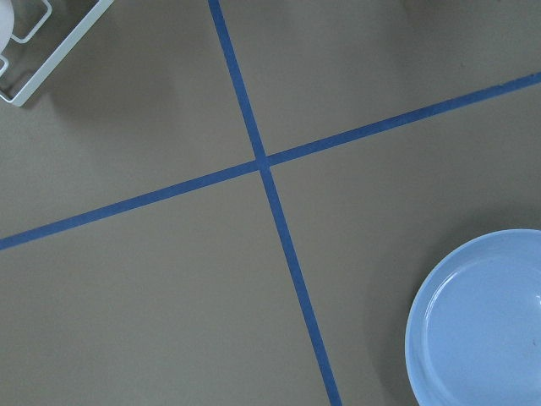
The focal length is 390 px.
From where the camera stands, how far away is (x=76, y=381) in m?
0.363

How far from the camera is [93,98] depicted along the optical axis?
14.58 inches

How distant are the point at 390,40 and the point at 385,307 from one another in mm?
248

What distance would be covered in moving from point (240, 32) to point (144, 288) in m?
0.256

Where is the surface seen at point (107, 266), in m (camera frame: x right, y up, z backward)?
(-0.152, -0.057, -0.365)

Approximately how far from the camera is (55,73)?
0.371 m

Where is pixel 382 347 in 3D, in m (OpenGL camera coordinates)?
(0.102, -0.130, -0.360)

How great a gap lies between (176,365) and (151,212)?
0.143 m

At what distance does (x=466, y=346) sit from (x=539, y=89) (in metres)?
0.247

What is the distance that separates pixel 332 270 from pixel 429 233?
96 mm

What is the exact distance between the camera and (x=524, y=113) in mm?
363

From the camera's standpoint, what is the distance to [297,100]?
36.7 centimetres

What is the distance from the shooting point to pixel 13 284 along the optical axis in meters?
0.366

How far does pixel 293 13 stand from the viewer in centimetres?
36.9

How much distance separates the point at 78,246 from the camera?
1.202 feet

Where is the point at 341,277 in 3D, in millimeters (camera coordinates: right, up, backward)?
(65, -66, -362)

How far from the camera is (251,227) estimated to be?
0.364m

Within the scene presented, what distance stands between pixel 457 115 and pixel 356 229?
0.465 ft
